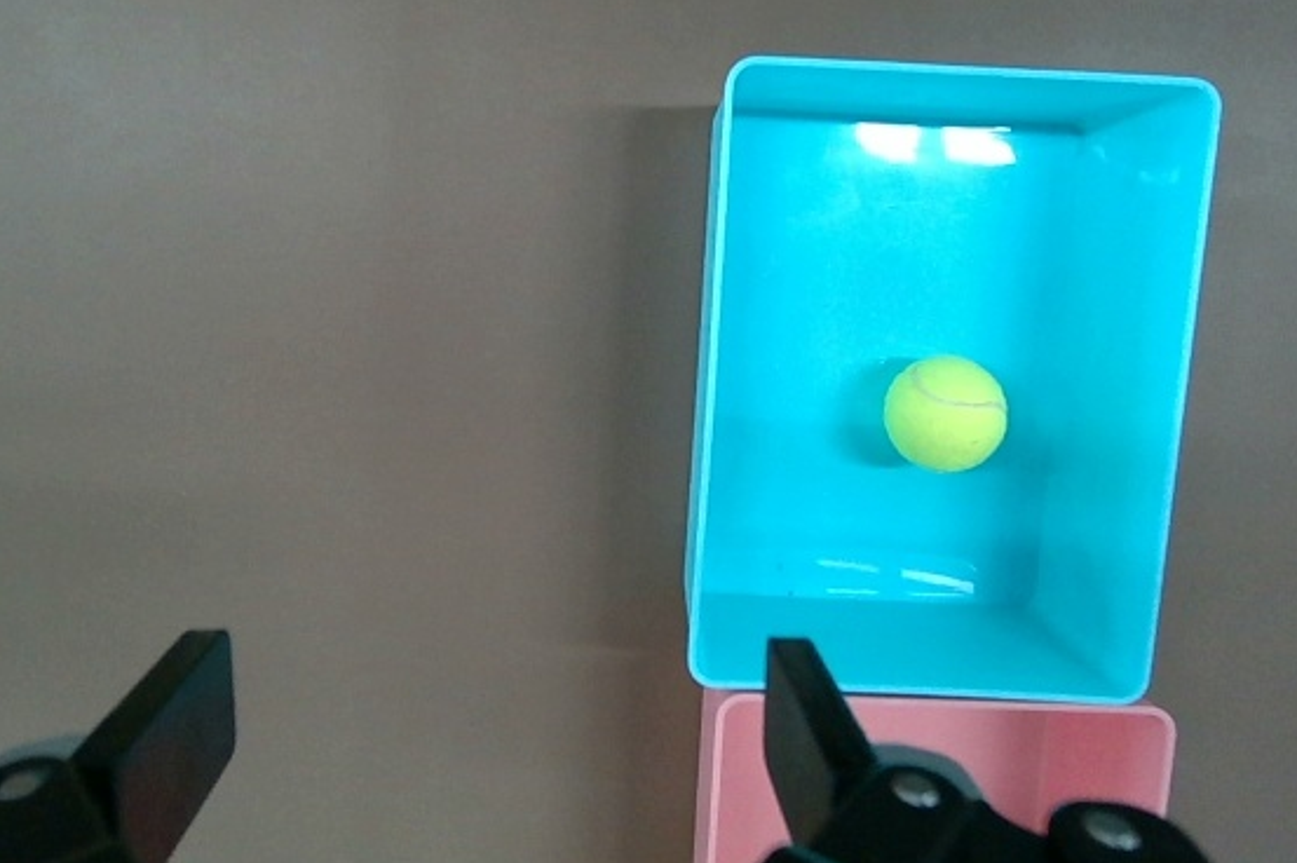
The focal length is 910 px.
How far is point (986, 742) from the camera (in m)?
0.571
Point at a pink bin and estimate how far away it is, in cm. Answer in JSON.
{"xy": [1077, 751], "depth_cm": 54.0}
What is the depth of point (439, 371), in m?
0.553
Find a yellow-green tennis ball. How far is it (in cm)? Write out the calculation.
Position in the image: (948, 413)
Endpoints: (883, 413), (1009, 413)
Size in the image = 1009 - 883 = 126 px
Real size ≈ 6.6 cm
Depth = focal length × real size / size in the image = 910 × 6.6 / 126 = 47.7 cm
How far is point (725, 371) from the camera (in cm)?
55.3
